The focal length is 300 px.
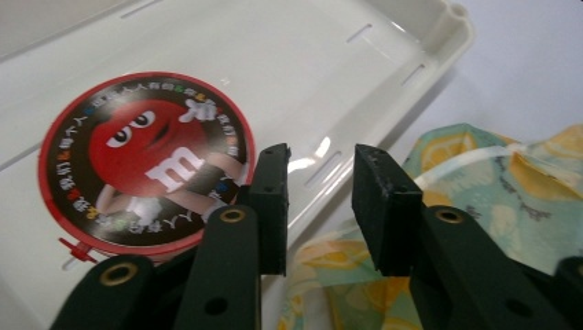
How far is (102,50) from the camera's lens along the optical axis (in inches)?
7.71

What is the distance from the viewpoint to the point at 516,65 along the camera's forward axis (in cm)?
26.6

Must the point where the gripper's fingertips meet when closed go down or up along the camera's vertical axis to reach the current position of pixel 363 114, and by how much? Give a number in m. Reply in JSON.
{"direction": "up", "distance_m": 0.038}

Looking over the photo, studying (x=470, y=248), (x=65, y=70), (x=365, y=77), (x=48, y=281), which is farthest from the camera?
(x=365, y=77)

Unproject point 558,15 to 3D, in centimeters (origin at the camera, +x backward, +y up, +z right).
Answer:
(-30.7, 15.4, 27.6)

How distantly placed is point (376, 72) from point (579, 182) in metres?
0.139

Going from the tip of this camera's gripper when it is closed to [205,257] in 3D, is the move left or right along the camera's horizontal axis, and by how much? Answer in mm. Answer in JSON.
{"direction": "left", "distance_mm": 27}

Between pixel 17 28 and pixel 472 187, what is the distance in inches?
10.65

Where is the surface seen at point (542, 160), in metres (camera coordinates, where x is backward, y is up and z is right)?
(-0.155, 0.003, 0.131)

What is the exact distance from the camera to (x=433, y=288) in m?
0.070

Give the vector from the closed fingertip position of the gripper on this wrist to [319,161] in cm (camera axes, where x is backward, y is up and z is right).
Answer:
(-7.8, 0.4, 0.8)

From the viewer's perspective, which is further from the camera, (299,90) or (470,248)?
(299,90)

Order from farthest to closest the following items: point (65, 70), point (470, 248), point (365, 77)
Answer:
1. point (365, 77)
2. point (65, 70)
3. point (470, 248)

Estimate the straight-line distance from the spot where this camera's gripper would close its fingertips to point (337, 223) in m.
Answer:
0.075

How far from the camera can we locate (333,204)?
0.180 metres

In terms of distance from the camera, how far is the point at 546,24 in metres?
0.298

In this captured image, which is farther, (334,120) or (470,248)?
(334,120)

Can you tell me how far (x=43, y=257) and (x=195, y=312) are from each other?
0.463ft

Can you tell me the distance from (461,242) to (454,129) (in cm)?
13.0

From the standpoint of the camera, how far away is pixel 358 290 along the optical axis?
145 mm

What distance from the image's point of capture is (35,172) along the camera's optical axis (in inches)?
6.21

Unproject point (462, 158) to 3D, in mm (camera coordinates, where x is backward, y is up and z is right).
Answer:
(-154, 3, 89)

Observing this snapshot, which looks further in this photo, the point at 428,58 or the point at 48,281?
the point at 428,58

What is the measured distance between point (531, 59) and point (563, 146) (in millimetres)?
164

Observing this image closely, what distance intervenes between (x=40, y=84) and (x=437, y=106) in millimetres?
270

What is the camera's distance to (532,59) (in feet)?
0.896

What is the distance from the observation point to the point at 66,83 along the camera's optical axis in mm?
182
